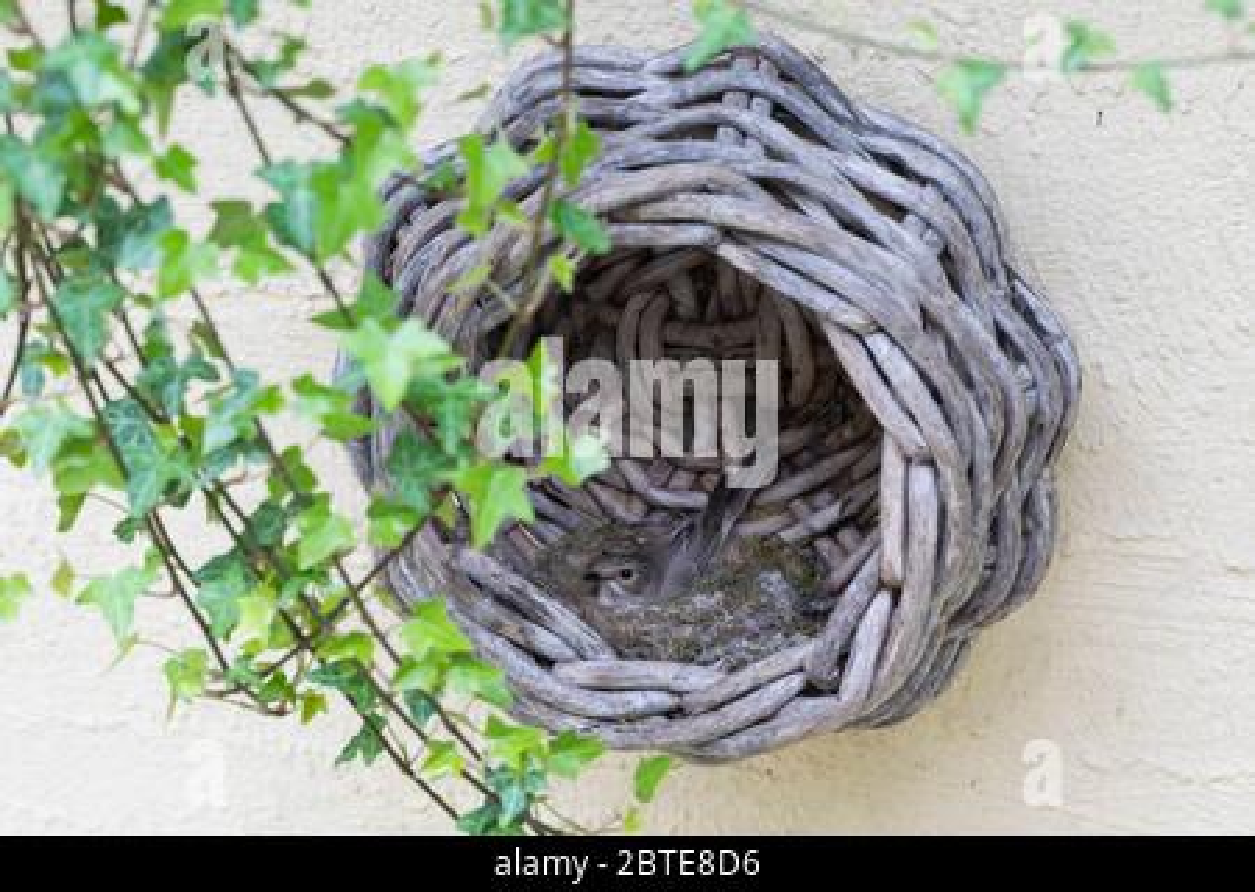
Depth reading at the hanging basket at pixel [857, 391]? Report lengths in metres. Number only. 1.65
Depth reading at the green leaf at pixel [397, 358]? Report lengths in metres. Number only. 1.24
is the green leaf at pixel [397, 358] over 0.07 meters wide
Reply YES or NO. NO
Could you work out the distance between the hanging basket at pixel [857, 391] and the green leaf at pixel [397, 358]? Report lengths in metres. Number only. 0.47
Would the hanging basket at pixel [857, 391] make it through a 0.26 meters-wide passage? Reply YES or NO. NO
